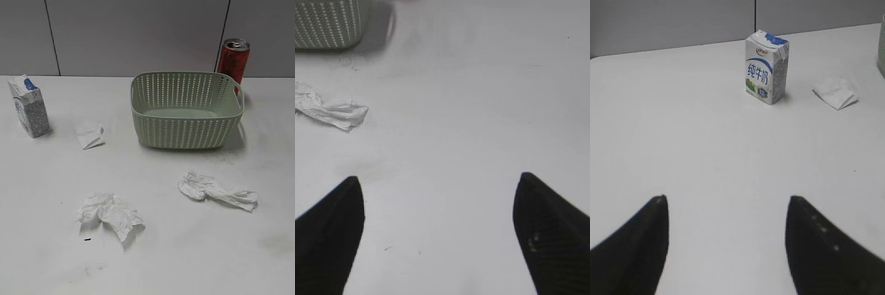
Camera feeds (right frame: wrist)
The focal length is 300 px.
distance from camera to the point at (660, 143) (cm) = 46.5
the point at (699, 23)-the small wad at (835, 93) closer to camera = small wad at (835, 93)
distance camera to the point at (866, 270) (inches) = 2.9
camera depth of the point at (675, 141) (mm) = 468
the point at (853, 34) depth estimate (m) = 0.664
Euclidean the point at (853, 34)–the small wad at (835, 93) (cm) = 22.5
